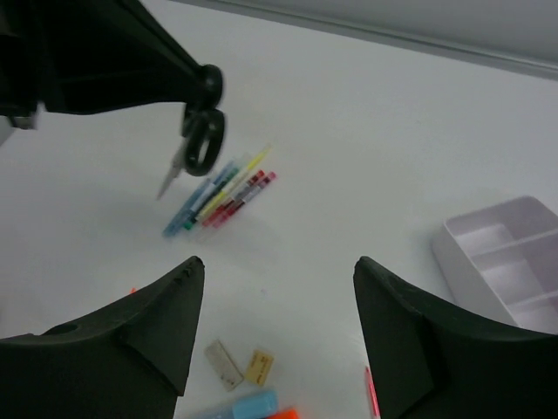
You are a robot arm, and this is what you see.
Looking at this photo, would you say point (x=440, y=105) is nearer to the camera than the lilac-white organizer located at (x=514, y=253)?
Answer:
no
Need depth of point (x=282, y=374) from the camera. Reply in plain English.
Answer:
Looks like 0.37m.
In this image, which is closer: point (x=166, y=58) or point (x=247, y=349)? Reply in plain English.
Answer:
It looks like point (x=166, y=58) is nearer.
Along the viewing direction, how far away is point (x=51, y=284)? Reply in plain English.
Answer:
0.47m from the camera.
